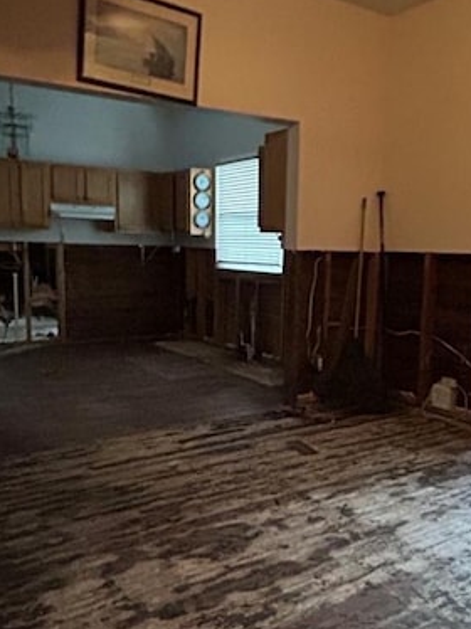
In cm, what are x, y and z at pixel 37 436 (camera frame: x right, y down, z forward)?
(-133, 84, 400)

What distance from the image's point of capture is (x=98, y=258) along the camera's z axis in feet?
26.7

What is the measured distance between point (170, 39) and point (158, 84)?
1.01 feet

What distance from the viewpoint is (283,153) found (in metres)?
4.77

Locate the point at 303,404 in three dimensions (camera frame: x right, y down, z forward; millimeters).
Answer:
(574, 750, 4738)

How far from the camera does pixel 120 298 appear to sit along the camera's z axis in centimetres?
827

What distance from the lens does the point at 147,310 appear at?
8.44 meters

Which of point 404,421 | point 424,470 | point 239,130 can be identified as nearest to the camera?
point 424,470

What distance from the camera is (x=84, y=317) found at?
808 centimetres

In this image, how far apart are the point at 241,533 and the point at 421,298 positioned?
2.69 m

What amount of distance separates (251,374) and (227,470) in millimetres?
2714

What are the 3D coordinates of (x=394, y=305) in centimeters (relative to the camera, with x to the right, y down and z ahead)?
(135, -7, 482)

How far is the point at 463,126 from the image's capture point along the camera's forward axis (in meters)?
4.22

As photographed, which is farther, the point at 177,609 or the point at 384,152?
the point at 384,152

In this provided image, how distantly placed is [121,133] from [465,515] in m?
7.07

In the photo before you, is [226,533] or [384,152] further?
[384,152]

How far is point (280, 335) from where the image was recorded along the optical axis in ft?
21.2

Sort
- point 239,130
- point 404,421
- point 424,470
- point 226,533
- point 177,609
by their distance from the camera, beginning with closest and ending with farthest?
point 177,609 → point 226,533 → point 424,470 → point 404,421 → point 239,130

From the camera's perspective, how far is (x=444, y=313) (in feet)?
14.5

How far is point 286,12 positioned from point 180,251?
4615 millimetres

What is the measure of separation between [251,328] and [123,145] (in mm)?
3400

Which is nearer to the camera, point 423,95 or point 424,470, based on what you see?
point 424,470

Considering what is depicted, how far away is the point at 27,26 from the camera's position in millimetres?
3448
